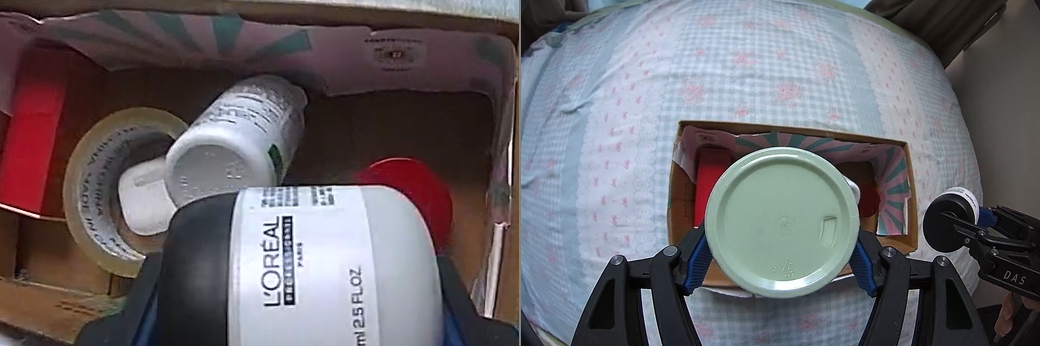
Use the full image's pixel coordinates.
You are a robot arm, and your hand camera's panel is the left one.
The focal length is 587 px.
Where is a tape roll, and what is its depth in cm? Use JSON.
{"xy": [103, 186], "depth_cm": 33.3}
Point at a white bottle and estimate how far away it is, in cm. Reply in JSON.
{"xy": [236, 138], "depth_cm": 23.3}
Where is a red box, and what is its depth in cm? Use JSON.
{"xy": [31, 145], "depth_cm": 32.5}
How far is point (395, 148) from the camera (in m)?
0.32
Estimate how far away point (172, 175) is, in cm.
24.1
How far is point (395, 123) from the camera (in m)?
0.32
